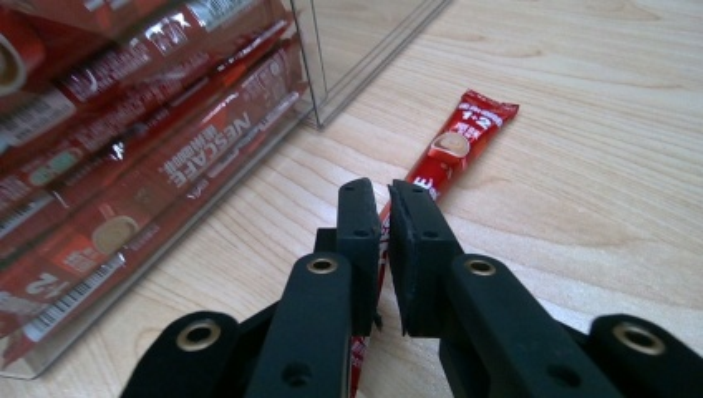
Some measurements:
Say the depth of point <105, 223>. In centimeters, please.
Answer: Approximately 11.4 cm.
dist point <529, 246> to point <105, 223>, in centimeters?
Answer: About 14.6 cm, straight-line.
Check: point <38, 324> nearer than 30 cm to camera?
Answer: yep
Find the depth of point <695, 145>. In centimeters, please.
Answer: I'd say 15.2 cm.
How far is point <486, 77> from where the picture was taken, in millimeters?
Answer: That's 191 mm.
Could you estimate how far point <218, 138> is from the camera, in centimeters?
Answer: It's about 13.6 cm away.
